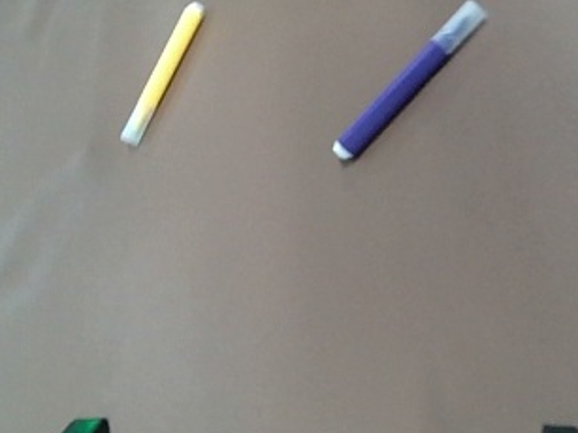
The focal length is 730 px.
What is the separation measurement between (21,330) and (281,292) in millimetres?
279

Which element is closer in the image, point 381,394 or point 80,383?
point 381,394

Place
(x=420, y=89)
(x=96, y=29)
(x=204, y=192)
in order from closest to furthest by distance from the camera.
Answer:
1. (x=420, y=89)
2. (x=204, y=192)
3. (x=96, y=29)

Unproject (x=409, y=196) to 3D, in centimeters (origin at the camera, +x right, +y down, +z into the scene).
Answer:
(7.5, -1.2, 44.5)

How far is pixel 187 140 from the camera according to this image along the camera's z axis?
60.0 centimetres

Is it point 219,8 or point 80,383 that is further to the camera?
point 219,8

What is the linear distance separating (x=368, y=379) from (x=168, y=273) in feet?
0.654

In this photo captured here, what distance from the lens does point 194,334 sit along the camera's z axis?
0.521 meters

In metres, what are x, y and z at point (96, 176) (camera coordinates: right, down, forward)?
(-0.166, -0.036, 0.663)

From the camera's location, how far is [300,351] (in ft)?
1.503

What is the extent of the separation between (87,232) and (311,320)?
262 mm

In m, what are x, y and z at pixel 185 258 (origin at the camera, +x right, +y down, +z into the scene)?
(-0.075, 0.031, 0.554)

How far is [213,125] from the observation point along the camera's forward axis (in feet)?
1.925

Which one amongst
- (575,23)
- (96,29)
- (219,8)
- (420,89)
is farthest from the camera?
(96,29)

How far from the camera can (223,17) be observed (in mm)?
629

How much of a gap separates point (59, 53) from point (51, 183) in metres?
0.160

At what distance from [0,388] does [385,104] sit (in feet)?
1.328

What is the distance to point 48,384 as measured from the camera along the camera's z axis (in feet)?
1.979

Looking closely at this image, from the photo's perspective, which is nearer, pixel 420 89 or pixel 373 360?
pixel 373 360

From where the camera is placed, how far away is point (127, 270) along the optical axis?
0.591 metres

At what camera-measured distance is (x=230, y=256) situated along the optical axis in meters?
0.525

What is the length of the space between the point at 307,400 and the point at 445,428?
9.3 centimetres

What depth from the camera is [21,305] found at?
26.15 inches
